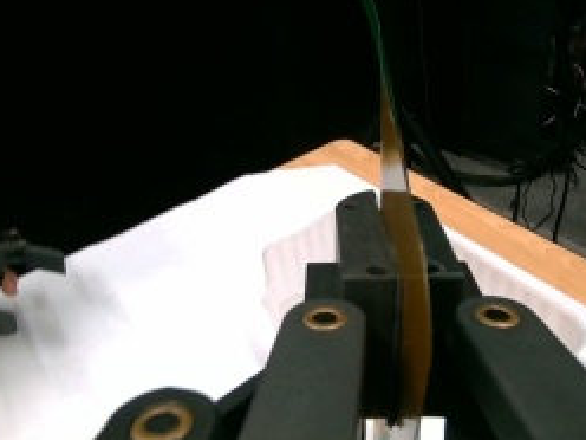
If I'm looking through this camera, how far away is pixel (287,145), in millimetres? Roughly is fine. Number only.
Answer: 1615
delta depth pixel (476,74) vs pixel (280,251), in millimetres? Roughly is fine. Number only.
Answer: 1325
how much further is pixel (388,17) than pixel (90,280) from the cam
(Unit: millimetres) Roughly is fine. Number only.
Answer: 773
